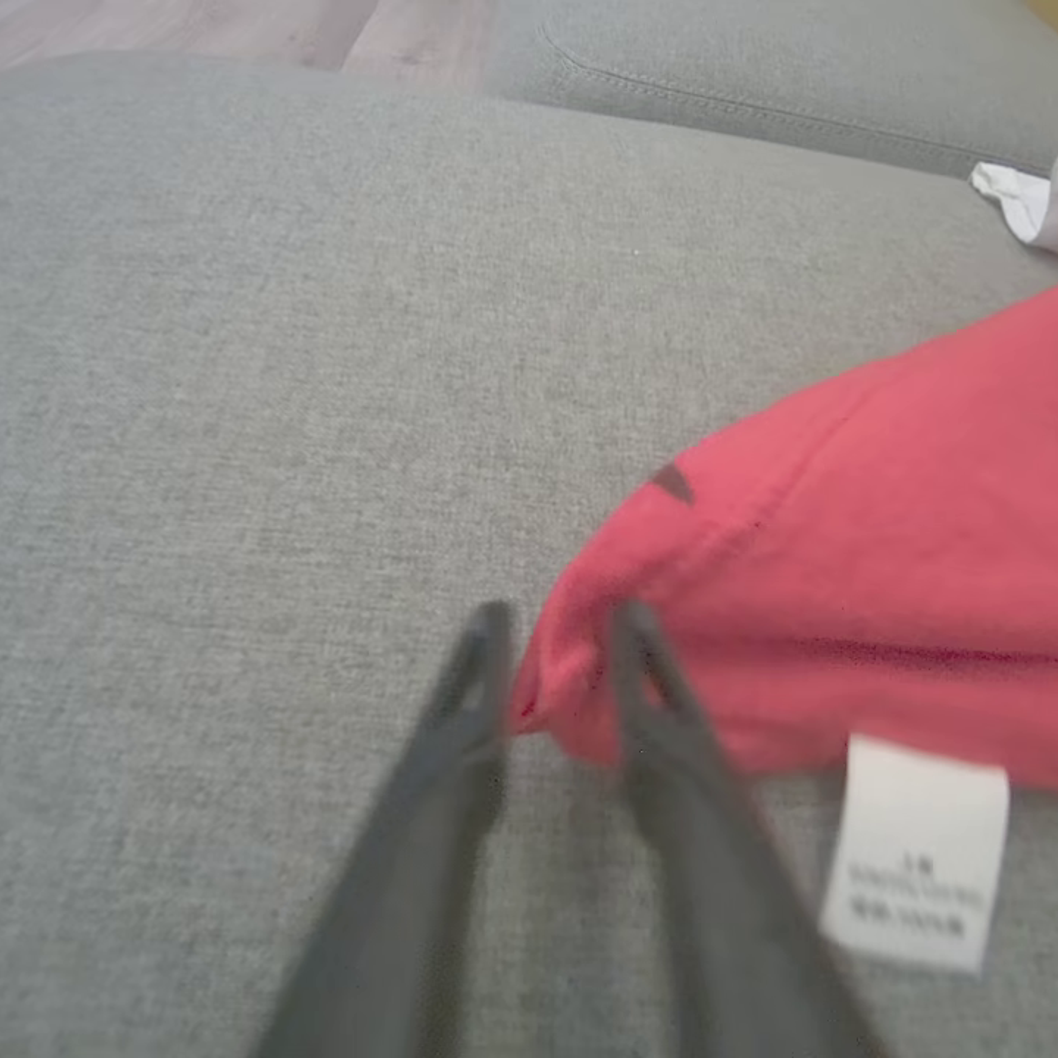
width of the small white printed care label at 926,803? 2.8 cm
